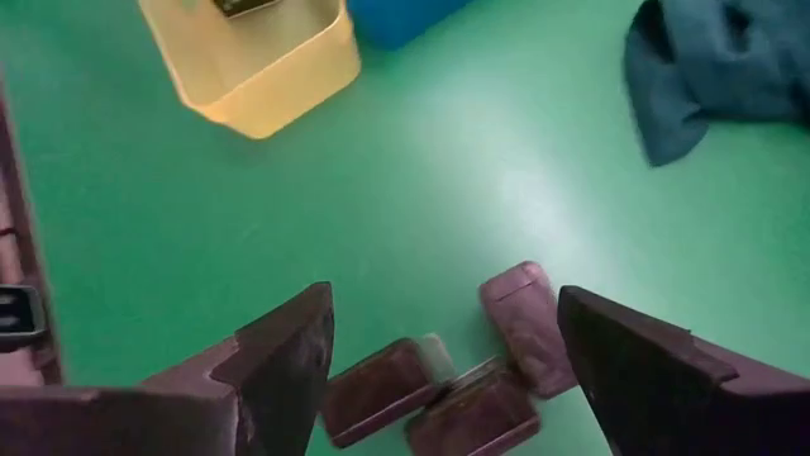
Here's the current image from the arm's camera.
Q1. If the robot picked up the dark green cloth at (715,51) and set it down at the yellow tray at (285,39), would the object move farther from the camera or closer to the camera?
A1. Farther

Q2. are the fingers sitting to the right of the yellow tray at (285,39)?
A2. Yes

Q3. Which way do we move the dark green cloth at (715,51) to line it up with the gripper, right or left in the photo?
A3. Left

